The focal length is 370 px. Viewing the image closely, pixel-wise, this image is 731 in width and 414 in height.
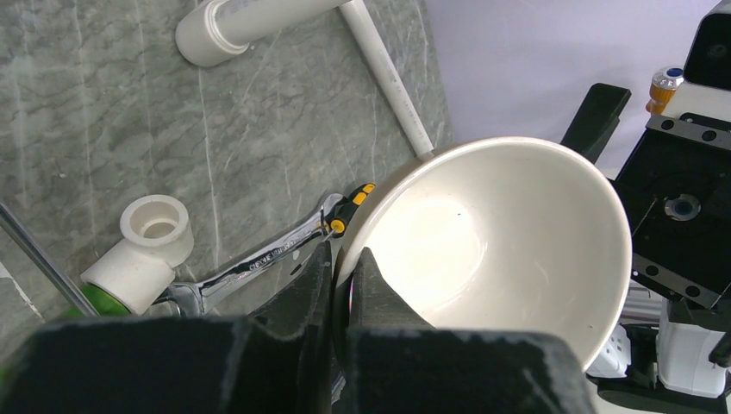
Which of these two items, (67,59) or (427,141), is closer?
(67,59)

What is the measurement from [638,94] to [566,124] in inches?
3.87

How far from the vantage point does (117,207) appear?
0.224 metres

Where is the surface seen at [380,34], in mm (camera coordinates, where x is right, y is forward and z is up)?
(21, 476, 225)

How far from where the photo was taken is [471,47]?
0.603 metres

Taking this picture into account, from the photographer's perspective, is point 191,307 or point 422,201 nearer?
point 422,201

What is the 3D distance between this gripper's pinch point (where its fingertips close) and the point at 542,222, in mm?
79

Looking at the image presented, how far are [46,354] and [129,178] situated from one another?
0.764 feet

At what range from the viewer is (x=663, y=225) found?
22.1 centimetres

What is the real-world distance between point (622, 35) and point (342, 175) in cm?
44.0

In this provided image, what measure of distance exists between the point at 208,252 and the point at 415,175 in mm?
212

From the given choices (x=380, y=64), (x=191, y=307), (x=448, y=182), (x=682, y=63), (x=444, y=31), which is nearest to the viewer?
(x=448, y=182)

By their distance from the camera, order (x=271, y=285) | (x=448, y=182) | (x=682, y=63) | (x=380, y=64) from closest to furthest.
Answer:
(x=448, y=182), (x=271, y=285), (x=380, y=64), (x=682, y=63)

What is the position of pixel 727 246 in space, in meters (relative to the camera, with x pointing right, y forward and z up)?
(0.200, 0.203, -0.020)

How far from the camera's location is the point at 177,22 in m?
0.257

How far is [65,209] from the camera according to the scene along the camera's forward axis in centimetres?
20.3

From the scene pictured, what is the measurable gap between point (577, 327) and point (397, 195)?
10.2 centimetres

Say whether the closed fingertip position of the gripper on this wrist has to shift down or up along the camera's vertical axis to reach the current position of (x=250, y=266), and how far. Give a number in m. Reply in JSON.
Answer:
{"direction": "down", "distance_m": 0.027}

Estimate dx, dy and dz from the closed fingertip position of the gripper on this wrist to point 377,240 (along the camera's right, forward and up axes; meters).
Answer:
(0.011, 0.003, 0.005)

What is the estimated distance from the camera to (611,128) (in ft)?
0.716

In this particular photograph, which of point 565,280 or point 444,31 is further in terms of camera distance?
point 444,31

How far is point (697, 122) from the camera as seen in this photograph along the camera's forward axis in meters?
0.213

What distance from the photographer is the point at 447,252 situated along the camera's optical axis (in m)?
0.165

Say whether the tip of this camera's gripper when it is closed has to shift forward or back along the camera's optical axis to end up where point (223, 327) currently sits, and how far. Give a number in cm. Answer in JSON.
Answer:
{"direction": "back", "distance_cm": 11.5}

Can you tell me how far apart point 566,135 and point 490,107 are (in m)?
0.441

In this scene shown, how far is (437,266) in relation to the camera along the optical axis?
166 millimetres

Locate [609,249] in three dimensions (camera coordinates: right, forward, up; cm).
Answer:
(9.2, 13.9, -1.5)
